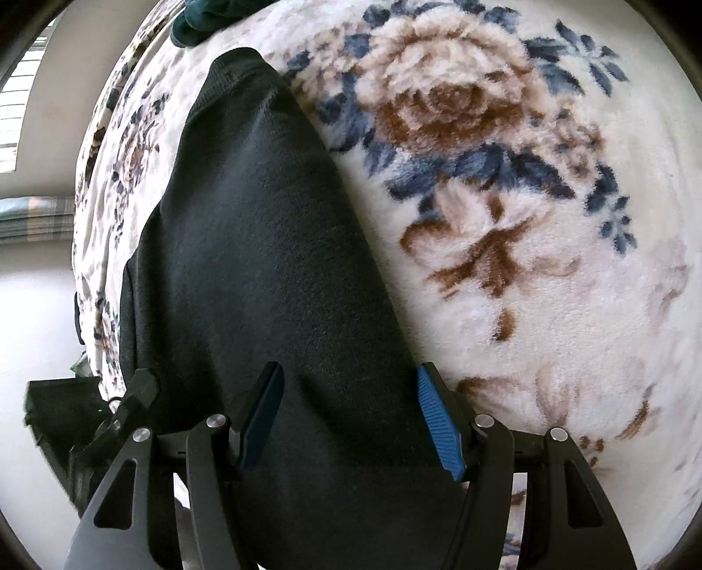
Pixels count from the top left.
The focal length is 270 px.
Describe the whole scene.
A piece of dark, nearly black fabric lies across a cream blanket or cover printed with brown flowers and blue leaves. Two black gripper fingers with blue inner pads reach in from the bottom edge, and part of a dark green cloth shows at the top. Pale walls and a bright window are visible at the left.
Checking: how far is the spot at pixel <550, 159> from the black knit garment at <263, 263>?
It comes to 15.3cm.
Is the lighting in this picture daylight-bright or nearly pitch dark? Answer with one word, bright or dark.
Bright
please estimate depth for the spot at pixel <484, 139>
About 10.0cm from the camera.
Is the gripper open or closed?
The gripper is open, with a clear gap between its two fingers.
Compared to the spot at pixel <550, 159>, how much farther from the lens is the spot at pixel <233, 317>?
Something like 7.0cm.
What's the range from the camera to the black knit garment at <263, 263>?
Estimated at 13.9cm.
